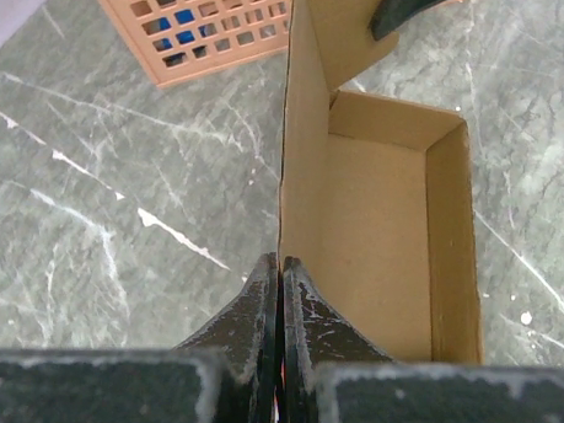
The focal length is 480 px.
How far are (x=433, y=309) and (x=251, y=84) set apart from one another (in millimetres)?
251

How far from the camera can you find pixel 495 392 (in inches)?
1.41

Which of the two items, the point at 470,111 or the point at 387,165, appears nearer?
the point at 387,165

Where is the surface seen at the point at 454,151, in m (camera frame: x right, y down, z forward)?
(0.118, -0.041, 0.328)

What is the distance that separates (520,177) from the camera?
35.7 cm

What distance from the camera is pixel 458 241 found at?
1.029 feet

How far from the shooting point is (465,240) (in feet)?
1.015

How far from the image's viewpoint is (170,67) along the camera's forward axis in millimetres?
444

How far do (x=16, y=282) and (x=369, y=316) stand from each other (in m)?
0.293

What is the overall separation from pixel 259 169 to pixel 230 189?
3.0 cm

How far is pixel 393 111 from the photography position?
0.327m

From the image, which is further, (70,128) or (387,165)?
(70,128)

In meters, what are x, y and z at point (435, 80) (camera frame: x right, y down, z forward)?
(0.130, -0.110, 0.403)

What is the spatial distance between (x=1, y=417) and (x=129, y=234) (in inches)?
14.95

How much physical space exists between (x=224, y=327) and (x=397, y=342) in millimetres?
247

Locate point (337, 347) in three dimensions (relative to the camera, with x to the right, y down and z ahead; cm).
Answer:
(0.9, 2.3, 8.0)

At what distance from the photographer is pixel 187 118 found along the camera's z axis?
43.6cm

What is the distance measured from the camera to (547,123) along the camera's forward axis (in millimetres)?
370

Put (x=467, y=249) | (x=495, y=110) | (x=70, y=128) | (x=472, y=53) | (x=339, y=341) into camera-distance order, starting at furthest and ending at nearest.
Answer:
(x=70, y=128), (x=472, y=53), (x=495, y=110), (x=467, y=249), (x=339, y=341)

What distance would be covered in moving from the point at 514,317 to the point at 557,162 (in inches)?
4.90

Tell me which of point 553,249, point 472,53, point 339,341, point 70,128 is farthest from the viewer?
point 70,128

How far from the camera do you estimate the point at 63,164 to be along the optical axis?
443 millimetres
